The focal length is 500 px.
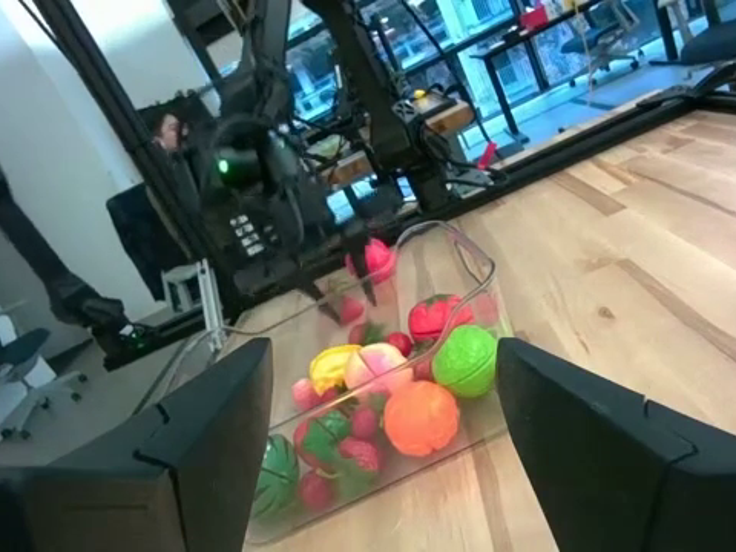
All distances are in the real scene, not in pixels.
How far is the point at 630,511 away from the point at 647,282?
38.6 centimetres

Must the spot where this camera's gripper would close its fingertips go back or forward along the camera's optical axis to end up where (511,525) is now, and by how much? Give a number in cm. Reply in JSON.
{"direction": "forward", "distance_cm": 16.3}

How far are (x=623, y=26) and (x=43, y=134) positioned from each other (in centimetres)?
423.0

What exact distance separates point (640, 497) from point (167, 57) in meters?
4.304

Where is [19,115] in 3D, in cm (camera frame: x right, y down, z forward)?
(-257.8, -118.4, 355.5)

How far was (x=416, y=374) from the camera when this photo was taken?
304mm

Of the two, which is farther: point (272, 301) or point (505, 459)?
point (272, 301)

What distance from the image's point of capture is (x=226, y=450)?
72 mm

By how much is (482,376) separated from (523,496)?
7.0 cm

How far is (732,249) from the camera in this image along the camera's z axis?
0.395 metres

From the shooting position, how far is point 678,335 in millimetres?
341

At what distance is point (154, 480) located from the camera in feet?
0.167

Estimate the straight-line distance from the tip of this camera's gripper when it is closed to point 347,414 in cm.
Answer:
20.9

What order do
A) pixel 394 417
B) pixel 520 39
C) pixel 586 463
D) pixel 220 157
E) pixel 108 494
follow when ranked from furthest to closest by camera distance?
pixel 520 39
pixel 220 157
pixel 394 417
pixel 586 463
pixel 108 494

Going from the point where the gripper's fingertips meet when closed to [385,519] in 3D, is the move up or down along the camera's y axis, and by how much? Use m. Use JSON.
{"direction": "down", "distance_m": 0.135}

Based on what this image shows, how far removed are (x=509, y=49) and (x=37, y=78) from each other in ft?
11.044

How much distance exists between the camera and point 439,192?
0.750 meters

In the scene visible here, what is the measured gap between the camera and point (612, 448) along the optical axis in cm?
7.0

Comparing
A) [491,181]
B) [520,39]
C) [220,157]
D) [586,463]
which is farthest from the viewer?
[520,39]

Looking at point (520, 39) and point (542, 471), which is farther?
point (520, 39)

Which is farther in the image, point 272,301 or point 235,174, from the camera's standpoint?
point 272,301

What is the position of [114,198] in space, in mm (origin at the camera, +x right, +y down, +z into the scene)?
(-1463, -446, 2811)

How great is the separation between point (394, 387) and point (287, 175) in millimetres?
264

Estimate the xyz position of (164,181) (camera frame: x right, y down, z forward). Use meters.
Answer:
(-0.301, -0.140, 0.726)

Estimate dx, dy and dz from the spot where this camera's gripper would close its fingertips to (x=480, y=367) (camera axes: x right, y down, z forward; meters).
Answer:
(0.062, 0.038, 0.198)

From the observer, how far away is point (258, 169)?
0.478 metres

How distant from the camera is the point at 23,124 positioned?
3575mm
